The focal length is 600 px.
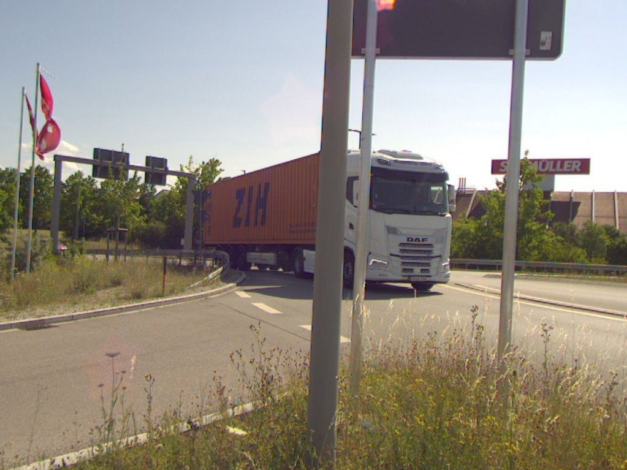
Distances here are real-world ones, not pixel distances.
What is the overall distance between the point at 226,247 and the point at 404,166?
38.7ft

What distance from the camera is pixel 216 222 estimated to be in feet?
91.5

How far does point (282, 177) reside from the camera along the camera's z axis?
21612mm

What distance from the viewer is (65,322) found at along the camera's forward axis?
27.8 ft

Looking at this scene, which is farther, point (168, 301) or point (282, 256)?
point (282, 256)

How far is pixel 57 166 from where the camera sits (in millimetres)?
39511

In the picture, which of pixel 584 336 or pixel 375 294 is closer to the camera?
pixel 584 336

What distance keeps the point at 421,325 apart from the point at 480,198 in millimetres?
45990

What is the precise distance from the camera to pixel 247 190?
2480 centimetres

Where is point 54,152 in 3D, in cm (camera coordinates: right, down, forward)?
(-1768, -539, 3928)

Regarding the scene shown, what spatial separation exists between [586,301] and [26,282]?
1237cm

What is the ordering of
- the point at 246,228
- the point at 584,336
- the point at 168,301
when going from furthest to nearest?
1. the point at 246,228
2. the point at 168,301
3. the point at 584,336

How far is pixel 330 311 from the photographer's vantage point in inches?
425

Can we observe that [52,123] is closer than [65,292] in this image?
No

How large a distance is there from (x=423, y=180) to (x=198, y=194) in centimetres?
1127

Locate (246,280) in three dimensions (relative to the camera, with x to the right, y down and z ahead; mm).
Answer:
(-1861, 1202, 16422)

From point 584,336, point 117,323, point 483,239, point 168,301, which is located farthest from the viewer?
point 483,239

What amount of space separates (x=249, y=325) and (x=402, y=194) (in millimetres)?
10169

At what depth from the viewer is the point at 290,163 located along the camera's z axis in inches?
841

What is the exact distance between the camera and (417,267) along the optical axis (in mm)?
16768

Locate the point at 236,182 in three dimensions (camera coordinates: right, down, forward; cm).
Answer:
(-335, -217, 2580)

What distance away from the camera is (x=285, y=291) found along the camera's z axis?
45.1 feet

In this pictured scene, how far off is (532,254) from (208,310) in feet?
158
